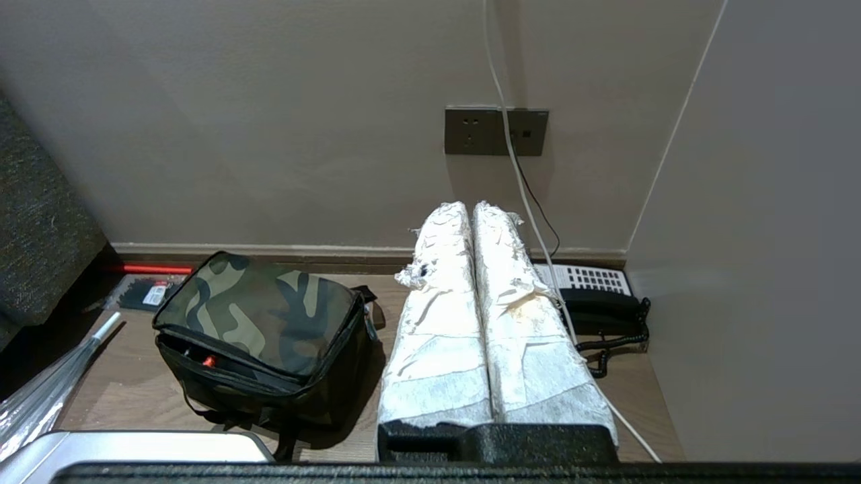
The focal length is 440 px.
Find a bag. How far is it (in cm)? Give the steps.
Pixel: (267, 341)
Edges: (153, 320), (364, 372)
Size in pixels = √((364 − 153)² + (372 − 320)²) = 217 px
Real size ≈ 36.1 cm
Depth = focal length × real size ÷ size in pixels = 440 × 36.1 ÷ 217 = 73.2 cm
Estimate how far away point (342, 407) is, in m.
0.743
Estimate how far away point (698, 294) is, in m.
0.684
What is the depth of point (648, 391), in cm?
80.0
